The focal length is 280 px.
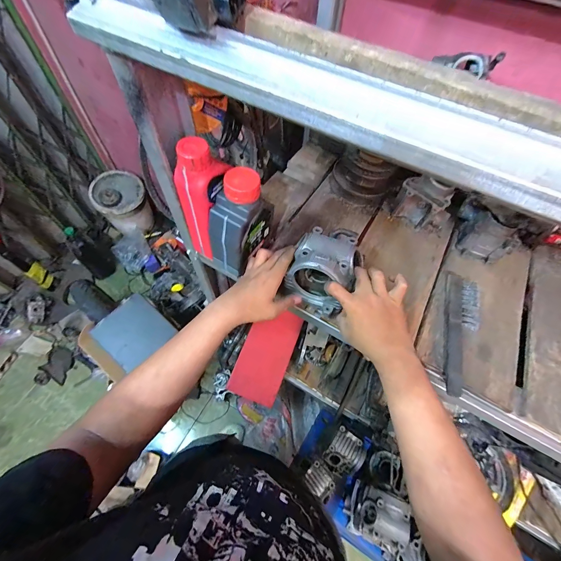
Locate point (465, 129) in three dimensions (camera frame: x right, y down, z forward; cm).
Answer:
(12.0, -9.8, 18.3)

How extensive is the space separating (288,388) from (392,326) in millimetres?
889

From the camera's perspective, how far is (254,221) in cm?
45.7

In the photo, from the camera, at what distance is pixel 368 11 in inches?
24.62

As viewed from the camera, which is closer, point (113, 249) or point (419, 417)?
point (419, 417)

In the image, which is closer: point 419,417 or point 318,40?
point 318,40

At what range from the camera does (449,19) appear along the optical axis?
0.58 metres

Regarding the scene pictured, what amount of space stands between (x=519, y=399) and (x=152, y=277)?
1.72 meters

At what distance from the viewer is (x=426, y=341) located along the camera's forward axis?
0.51m

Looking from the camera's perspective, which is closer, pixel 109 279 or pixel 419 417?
pixel 419 417

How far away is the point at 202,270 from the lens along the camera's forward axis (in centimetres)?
62.5

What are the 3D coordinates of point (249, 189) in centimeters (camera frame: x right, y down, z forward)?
(-4.5, -13.1, 40.3)

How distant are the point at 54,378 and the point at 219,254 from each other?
1469mm

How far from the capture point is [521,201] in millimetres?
183

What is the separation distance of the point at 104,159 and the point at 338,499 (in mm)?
2028

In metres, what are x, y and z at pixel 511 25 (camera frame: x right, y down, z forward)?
(0.444, -0.490, 0.538)

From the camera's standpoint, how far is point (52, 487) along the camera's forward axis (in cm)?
26.5

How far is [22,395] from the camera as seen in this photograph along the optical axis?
1.38m

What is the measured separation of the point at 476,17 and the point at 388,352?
0.69 m

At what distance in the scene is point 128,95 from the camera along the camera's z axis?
0.33 meters

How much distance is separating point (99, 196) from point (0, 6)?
2.418 feet

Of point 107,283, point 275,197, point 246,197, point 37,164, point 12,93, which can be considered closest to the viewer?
point 246,197

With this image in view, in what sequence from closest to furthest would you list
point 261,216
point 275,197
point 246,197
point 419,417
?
point 419,417 → point 246,197 → point 261,216 → point 275,197
